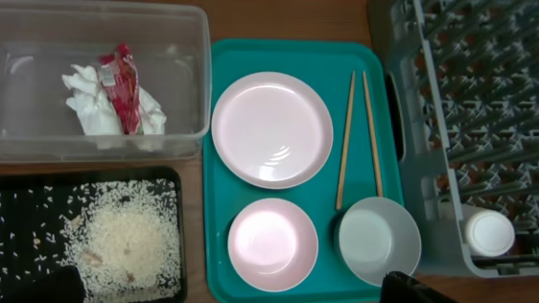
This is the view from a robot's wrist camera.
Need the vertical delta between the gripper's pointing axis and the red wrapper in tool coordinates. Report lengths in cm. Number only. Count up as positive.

+0.9

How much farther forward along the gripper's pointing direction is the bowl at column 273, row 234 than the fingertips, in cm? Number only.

29.6

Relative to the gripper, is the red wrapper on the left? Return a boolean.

True

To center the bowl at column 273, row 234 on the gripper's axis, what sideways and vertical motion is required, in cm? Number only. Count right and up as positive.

+5.9, -20.6

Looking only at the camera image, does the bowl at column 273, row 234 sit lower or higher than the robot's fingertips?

Higher

